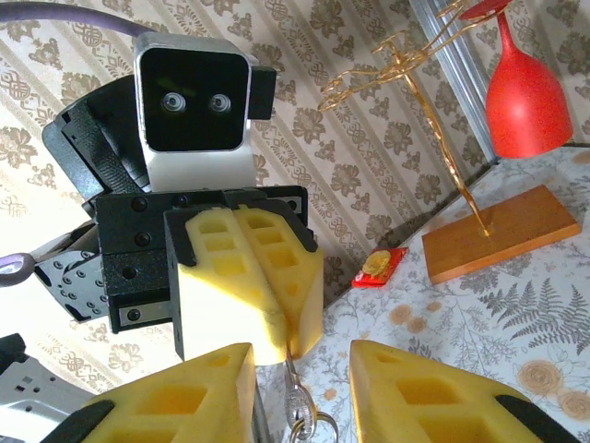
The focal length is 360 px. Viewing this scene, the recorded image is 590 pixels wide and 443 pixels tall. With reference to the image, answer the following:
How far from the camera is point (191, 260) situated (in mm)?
115

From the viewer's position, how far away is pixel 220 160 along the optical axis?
0.552 ft

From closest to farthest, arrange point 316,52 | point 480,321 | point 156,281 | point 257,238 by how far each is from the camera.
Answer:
point 257,238
point 156,281
point 480,321
point 316,52

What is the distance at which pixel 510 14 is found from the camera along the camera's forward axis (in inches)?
23.08

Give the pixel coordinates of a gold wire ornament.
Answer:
(406, 69)

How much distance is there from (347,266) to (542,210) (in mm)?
381

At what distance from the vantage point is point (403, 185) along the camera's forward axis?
78.1 cm

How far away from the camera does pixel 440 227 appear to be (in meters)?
0.69

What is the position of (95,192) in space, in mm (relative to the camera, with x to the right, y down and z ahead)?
(-129, -18, 228)

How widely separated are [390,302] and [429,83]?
18.04 inches

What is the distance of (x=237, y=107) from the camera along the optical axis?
15.3cm

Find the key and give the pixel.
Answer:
(297, 404)

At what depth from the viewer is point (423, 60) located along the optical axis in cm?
44.9

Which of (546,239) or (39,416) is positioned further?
(546,239)

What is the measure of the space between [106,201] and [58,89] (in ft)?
1.86

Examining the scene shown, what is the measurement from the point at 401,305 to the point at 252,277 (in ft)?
1.72

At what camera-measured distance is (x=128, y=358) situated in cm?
70.3

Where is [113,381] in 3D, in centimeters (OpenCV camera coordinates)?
(-36.5, 31.8, 70.6)

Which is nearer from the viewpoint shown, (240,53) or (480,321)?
(240,53)
